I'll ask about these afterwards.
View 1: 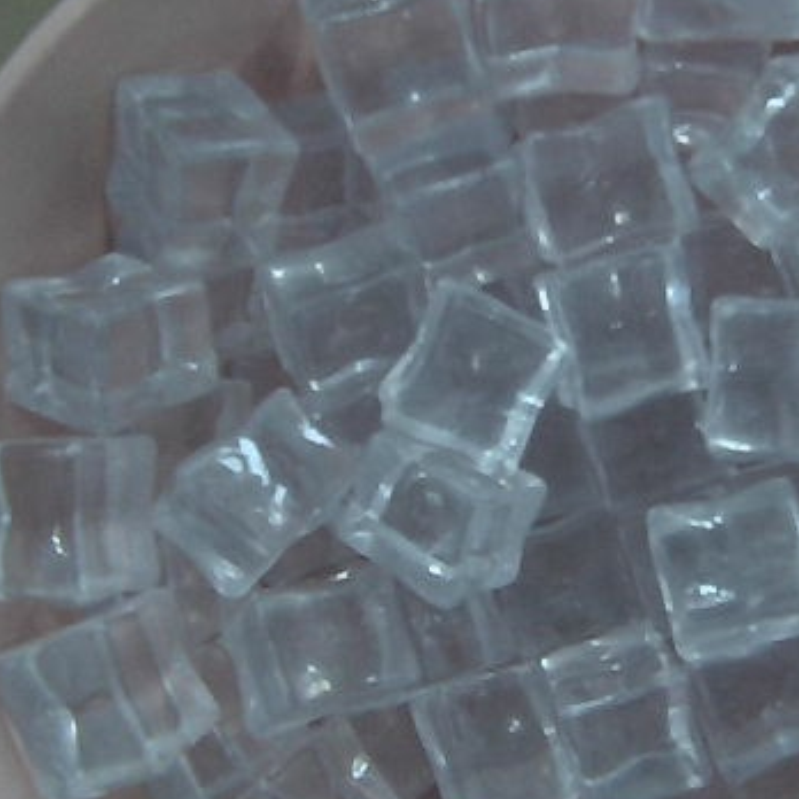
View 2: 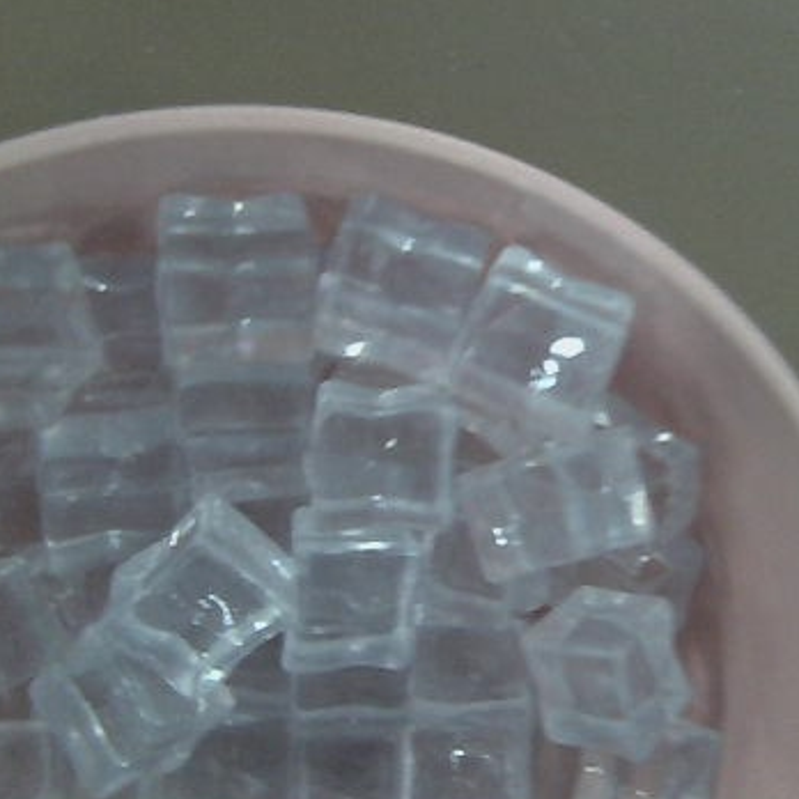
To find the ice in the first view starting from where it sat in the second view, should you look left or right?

left

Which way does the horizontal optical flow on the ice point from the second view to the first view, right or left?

left

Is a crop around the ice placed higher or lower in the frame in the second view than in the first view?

lower

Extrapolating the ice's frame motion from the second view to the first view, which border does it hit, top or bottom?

top

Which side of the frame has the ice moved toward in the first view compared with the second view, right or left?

left

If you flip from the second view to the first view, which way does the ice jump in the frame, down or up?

up

